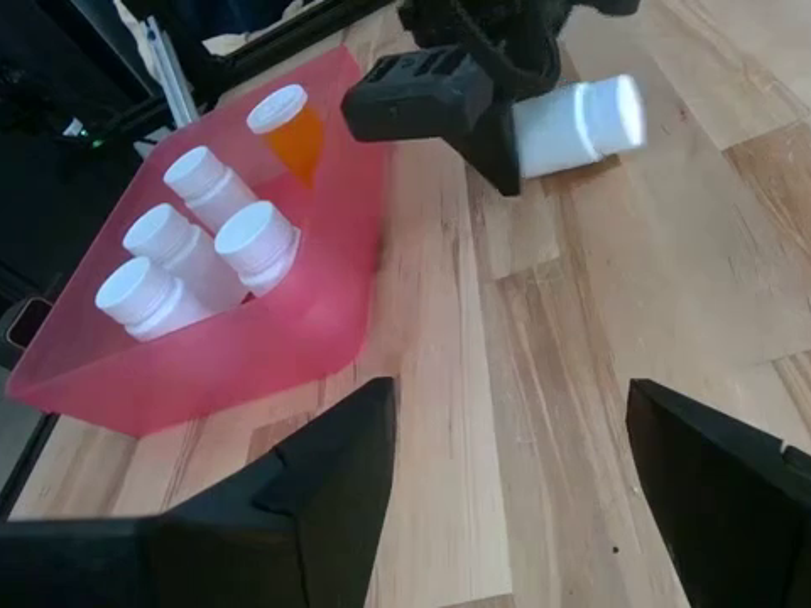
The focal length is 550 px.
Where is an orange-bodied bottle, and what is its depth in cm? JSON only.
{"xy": [283, 119], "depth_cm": 36.4}
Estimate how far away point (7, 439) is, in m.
2.037
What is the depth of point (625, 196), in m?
0.274
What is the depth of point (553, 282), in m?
0.259
